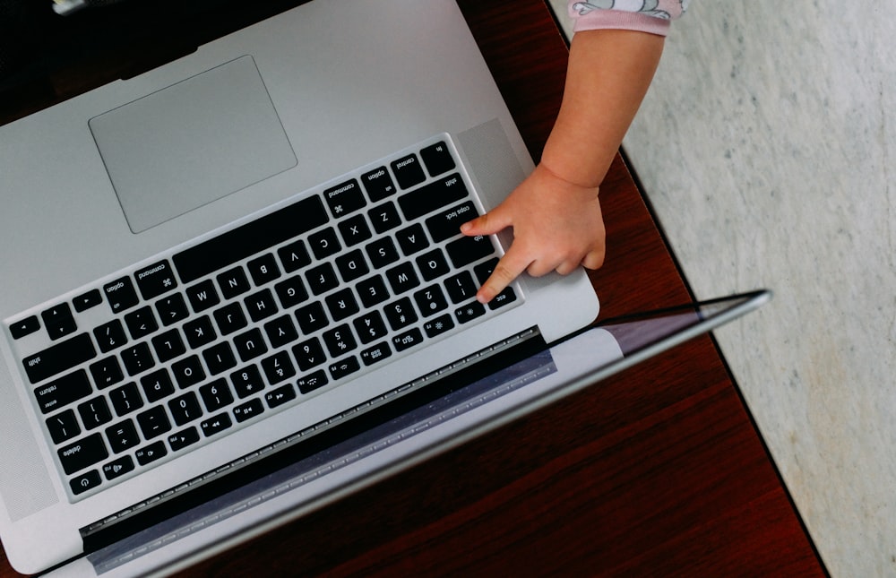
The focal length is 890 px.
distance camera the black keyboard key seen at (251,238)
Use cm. approximately 51.5 centimeters
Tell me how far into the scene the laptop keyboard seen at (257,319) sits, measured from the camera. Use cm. approximately 50.5 centimeters
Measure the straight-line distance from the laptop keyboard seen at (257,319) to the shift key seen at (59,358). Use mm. approximately 113 millimeters
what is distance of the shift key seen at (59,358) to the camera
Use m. approximately 0.501 meters
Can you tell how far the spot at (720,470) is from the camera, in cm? approximately 55.0 centimeters
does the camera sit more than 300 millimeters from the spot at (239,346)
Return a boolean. true
